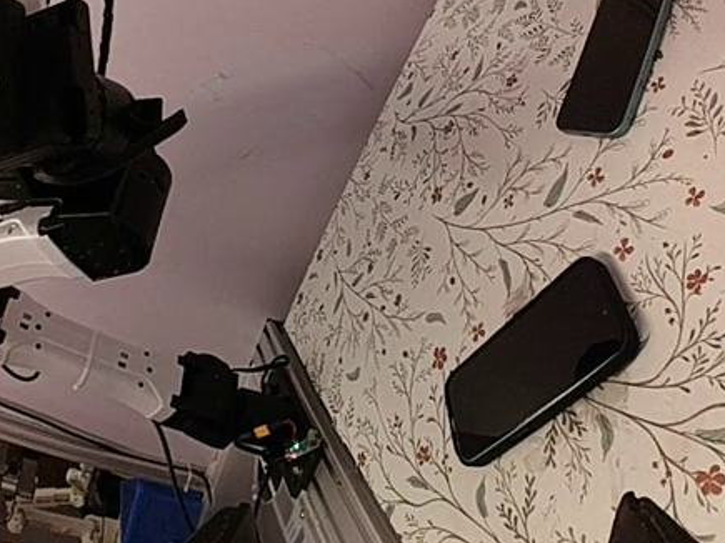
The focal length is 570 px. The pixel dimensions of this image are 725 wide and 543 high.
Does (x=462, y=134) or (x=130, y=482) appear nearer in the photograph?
(x=462, y=134)

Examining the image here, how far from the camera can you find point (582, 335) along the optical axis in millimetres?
305

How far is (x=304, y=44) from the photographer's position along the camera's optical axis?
0.720 metres

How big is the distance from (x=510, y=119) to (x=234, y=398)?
0.402 metres

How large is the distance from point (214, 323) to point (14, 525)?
0.923m

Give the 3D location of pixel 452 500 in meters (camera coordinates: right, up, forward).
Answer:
(0.060, -0.160, 0.371)

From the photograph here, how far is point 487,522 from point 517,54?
39.4 centimetres

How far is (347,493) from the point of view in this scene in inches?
19.39

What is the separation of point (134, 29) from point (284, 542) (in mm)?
633

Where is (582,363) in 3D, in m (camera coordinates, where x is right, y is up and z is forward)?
(0.122, -0.053, 0.298)

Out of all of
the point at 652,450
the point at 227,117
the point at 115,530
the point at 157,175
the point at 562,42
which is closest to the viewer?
the point at 652,450

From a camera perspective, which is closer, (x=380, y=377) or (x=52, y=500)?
(x=380, y=377)

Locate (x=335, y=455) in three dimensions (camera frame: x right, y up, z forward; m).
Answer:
(-0.028, -0.179, 0.537)

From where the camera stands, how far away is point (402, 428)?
0.450 m

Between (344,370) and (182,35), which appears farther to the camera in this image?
(182,35)

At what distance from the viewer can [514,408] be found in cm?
33.4

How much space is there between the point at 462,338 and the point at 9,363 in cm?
41.8

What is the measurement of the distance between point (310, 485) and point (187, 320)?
0.336 metres

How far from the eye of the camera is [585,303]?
310mm

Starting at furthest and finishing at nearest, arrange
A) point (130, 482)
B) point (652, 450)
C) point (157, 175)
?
point (130, 482) → point (157, 175) → point (652, 450)

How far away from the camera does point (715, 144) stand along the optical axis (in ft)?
0.878

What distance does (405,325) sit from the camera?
49.8 centimetres

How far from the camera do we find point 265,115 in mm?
735
